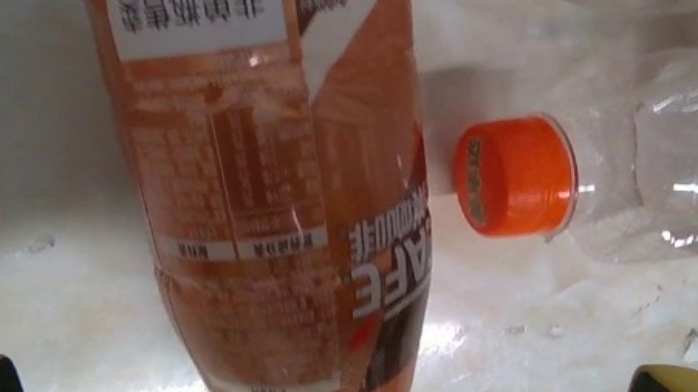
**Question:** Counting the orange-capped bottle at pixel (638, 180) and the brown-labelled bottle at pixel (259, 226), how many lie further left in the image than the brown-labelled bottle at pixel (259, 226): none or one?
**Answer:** none

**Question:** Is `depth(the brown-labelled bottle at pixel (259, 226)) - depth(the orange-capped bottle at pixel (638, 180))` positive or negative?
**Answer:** negative

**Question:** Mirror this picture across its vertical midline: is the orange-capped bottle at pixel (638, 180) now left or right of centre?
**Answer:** left

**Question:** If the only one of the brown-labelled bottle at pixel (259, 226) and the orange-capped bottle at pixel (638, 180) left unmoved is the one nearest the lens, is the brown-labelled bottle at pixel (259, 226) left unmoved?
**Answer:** yes

